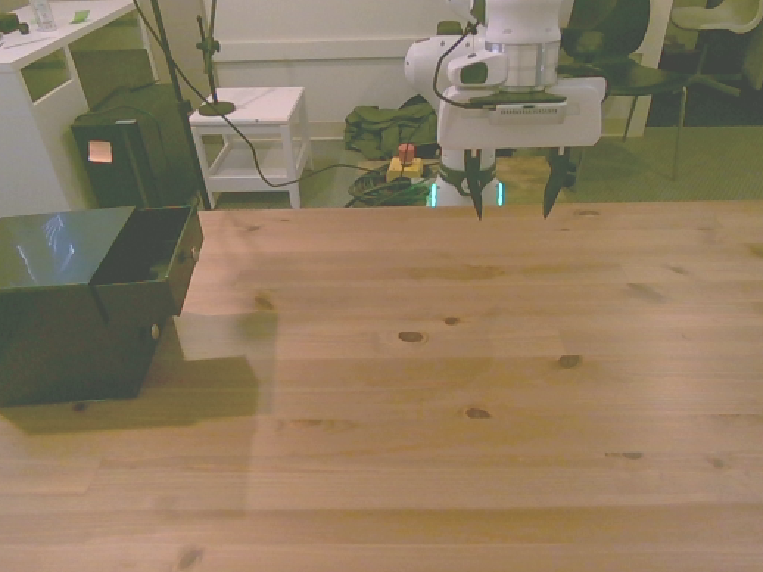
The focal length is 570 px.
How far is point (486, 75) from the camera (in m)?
0.651
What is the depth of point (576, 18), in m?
0.701
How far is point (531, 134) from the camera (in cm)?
69.4
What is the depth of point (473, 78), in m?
0.656
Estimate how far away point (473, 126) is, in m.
0.694
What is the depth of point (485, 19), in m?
0.682
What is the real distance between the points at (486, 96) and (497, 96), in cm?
1.5
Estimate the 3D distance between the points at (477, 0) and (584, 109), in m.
0.179
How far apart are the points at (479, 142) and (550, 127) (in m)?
0.085
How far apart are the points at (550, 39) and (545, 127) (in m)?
0.104
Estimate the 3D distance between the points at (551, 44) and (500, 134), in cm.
11.6
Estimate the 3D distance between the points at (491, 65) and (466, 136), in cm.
9.0
